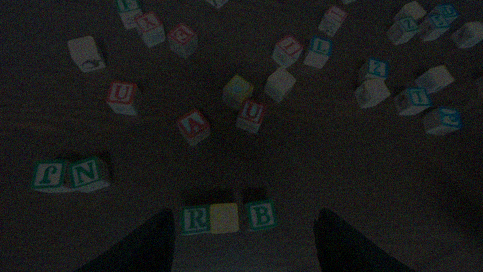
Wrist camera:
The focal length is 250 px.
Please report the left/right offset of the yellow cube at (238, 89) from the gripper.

Left 0.3 inches.

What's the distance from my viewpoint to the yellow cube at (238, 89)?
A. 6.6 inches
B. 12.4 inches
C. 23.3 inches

B

